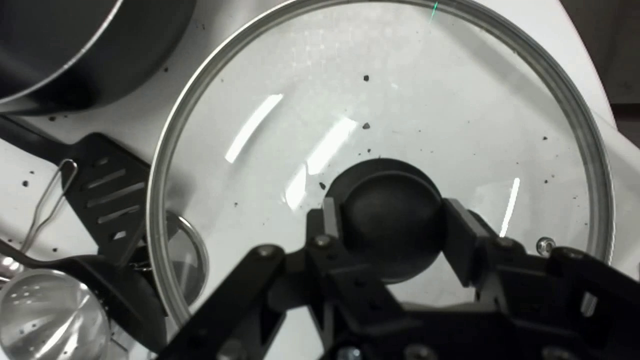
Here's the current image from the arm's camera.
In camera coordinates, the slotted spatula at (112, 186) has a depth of 11.5 in.
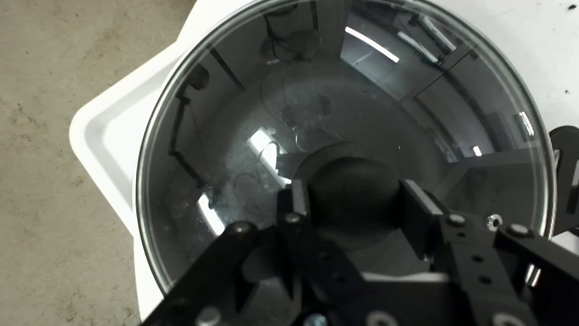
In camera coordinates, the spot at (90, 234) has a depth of 40.0 in.
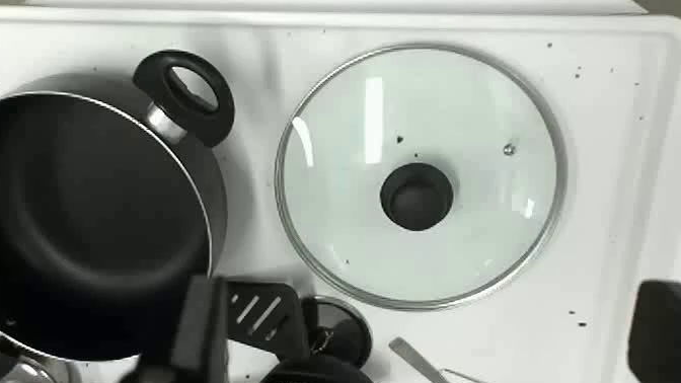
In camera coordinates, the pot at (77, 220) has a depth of 27.9 in.
